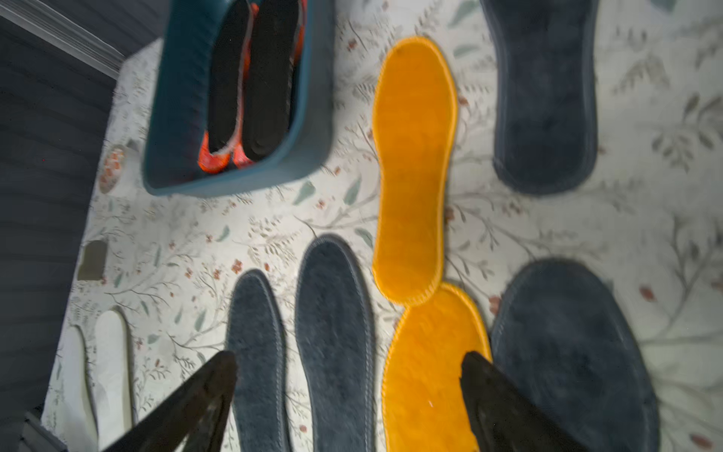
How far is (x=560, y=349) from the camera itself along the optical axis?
161 millimetres

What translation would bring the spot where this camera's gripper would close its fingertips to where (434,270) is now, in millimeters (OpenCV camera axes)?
(67, -15, 106)

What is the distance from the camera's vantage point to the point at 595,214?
170 millimetres

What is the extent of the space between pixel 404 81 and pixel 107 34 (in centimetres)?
73.3

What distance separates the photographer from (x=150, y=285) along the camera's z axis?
0.383 meters

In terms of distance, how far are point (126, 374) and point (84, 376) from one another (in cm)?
13.2

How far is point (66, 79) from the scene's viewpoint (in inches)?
22.29

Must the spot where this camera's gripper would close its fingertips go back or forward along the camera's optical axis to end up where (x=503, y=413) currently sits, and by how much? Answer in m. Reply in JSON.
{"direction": "back", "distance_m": 0.025}

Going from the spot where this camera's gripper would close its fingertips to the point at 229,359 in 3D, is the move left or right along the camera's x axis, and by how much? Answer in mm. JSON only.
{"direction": "left", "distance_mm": 45}

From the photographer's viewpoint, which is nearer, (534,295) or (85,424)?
(534,295)

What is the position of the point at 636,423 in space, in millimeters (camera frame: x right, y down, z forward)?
(158, 103, 139)

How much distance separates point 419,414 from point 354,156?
216 mm

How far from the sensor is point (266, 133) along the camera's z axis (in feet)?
0.962

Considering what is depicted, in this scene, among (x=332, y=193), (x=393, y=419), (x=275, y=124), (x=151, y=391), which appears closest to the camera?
(x=393, y=419)

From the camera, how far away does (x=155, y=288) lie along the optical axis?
37.6cm

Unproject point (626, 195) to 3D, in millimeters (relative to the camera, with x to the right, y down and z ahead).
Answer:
(180, -16, 165)

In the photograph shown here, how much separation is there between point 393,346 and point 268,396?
137 millimetres

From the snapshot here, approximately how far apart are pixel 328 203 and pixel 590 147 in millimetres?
214

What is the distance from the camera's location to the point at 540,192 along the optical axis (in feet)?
0.602

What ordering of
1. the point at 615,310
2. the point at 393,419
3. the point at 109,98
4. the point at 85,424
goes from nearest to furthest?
the point at 615,310, the point at 393,419, the point at 85,424, the point at 109,98

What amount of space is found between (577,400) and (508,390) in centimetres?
13.4

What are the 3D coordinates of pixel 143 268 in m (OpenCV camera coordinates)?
(-0.326, 0.069, 0.399)

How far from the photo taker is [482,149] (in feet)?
0.689

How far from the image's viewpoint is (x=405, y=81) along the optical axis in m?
0.248

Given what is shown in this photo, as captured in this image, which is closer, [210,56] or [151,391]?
[151,391]

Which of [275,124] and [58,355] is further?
[58,355]

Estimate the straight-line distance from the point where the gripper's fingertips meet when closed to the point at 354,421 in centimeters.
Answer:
15.2
